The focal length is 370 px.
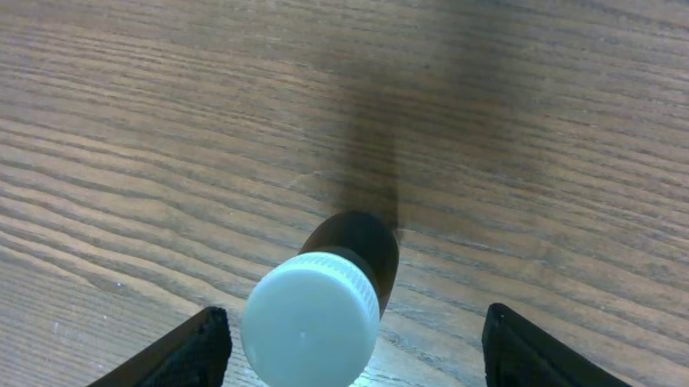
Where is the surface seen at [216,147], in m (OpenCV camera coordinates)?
(-0.070, -0.025, 0.204)

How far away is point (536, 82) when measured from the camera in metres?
0.183

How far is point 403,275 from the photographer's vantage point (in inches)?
7.32

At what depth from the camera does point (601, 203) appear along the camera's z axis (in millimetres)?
176

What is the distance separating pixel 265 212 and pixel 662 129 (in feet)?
0.652

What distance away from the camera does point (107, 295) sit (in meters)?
0.207

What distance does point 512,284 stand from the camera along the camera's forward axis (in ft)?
0.586

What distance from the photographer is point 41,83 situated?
0.728ft

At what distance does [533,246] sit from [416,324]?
69mm

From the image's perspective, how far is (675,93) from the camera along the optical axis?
17.4cm

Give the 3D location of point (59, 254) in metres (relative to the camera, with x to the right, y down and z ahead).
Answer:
(-0.164, 0.035, 0.213)

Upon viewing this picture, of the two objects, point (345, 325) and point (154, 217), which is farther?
point (154, 217)

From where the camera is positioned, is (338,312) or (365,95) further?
(365,95)

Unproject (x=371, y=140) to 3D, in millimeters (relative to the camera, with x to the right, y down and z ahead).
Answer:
(14, -27, 192)

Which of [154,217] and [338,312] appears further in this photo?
[154,217]

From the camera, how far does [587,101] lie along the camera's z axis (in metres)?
0.179

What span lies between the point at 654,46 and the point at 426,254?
14.9 centimetres

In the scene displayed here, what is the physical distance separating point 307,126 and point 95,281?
0.149 meters

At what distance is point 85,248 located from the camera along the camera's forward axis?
0.691 feet

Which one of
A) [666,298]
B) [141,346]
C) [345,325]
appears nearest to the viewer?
[345,325]

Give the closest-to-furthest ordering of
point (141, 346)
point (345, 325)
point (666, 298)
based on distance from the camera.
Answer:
point (345, 325), point (666, 298), point (141, 346)

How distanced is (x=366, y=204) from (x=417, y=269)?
41 mm

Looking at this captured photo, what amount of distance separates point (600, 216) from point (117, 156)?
0.257 m
